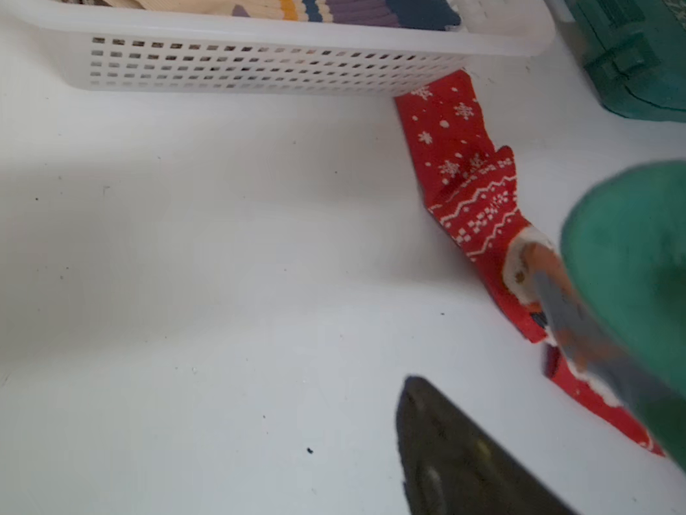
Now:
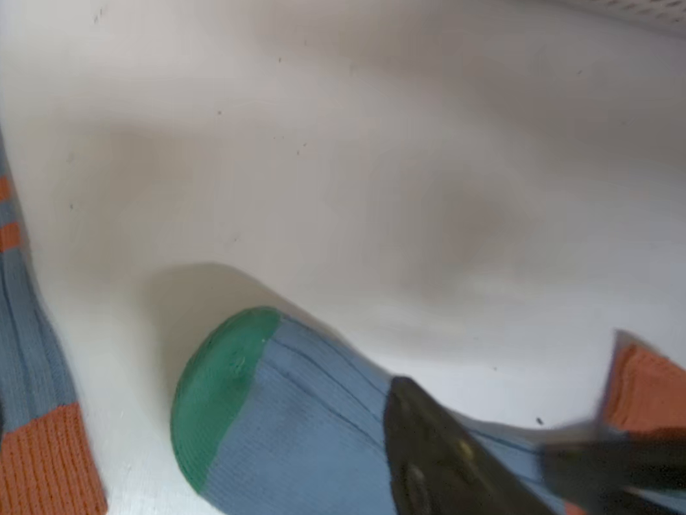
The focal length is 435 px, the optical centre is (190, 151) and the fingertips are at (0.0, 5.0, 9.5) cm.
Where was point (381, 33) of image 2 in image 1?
[122, 152]
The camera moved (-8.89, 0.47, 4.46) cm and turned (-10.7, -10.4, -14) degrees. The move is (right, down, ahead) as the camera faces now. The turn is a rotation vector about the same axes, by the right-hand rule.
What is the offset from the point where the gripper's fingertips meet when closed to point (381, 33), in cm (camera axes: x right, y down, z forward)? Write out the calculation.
Match in image 1: (122, 152)
Lens distortion: small
Corrected for the turn = (122, 152) rotated by (10.7, 10.4, 14) degrees = (212, 64)
Shift in x = 212 − 381 = -169 px
Pixels from centre = 212 − 190 = 22 px
Depth = (focal length × move right − pixels from centre × move ahead) / shift = (435 × (-8.89) − 22 × 4.46) / (-169) = (-3867.15 − 98.12) / (-169) = -3965.27 / (-169) = 23.5 cm
Right of the camera ≈ 10.3 cm
Down from the camera ≈ -6.0 cm
From the fingertips = (right, down, depth) − fingertips = (10.3, -6.0, 23.5) − (0.0, 5.0, 9.5) = (10.3, -11.0, 14.0) cm
If I closed now, would that point be between the fingertips? no
